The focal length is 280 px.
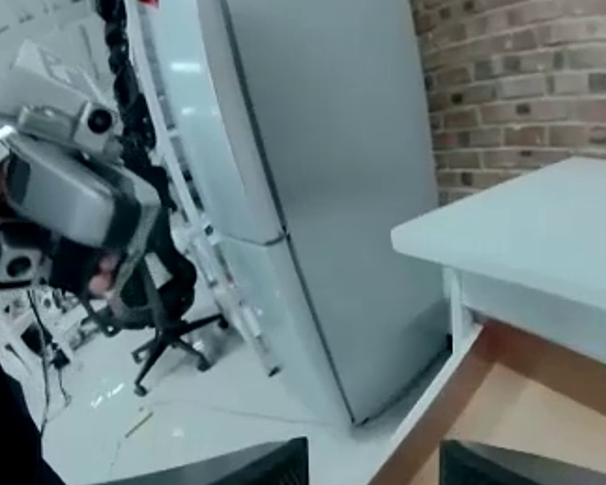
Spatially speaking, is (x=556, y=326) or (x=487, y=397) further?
(x=487, y=397)

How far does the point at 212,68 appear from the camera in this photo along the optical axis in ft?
1.581

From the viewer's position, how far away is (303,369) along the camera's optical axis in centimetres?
76.0

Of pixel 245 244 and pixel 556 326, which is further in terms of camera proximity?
pixel 245 244

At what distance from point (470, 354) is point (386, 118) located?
61.5cm

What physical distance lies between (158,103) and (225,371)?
1163 millimetres

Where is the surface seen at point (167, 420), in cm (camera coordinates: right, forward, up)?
(-66.7, 112.5, -78.2)

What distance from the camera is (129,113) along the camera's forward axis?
1.099 metres

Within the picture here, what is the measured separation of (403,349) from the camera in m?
0.863

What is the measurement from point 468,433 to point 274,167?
55.7 centimetres

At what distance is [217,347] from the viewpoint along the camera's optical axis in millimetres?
1522

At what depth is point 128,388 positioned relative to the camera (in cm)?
141.9

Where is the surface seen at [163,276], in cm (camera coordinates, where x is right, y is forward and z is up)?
(-66.7, 132.4, -14.2)

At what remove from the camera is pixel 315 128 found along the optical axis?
597mm

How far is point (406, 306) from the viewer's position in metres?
0.835

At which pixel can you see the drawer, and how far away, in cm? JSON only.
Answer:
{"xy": [588, 409], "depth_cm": 18.7}

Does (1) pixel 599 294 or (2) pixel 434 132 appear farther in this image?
(2) pixel 434 132

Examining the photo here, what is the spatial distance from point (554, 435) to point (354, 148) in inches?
25.93
